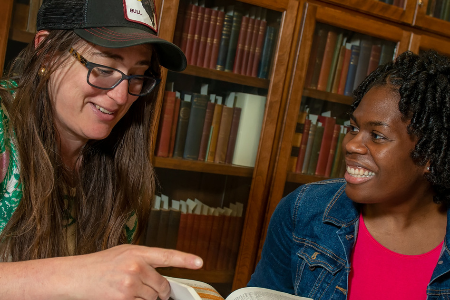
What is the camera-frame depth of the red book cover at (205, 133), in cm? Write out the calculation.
Edge pixels: (211, 100), (201, 160)
True size across the line of sight ≈ 24.4 cm
Size in the image = √((211 - 201)² + (160 - 100)²) = 61 px
Focal length ≈ 550 px
Distance from the camera = focal length · true size / size in the image = 550 · 24.4 / 61 = 220.0 cm
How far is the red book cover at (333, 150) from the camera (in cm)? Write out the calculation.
Edge pixels: (339, 124), (326, 177)
True size across the line of sight ≈ 24.0 cm
Size in the image = √((339 - 326)² + (177 - 124)²) = 55 px
Distance from the camera = focal length · true size / size in the image = 550 · 24.0 / 55 = 240.0 cm
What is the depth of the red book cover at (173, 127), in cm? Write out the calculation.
Edge pixels: (178, 96), (169, 157)
True size across the line of sight ≈ 23.7 cm
Size in the image = √((178 - 169)² + (157 - 96)²) = 62 px
Distance from the camera = focal length · true size / size in the image = 550 · 23.7 / 62 = 210.2 cm
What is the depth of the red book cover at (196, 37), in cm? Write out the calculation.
Edge pixels: (201, 1), (194, 65)
True size across the line of sight ≈ 24.3 cm
Size in the image = √((201 - 194)² + (65 - 1)²) = 64 px
Distance from the camera = focal length · true size / size in the image = 550 · 24.3 / 64 = 208.8 cm
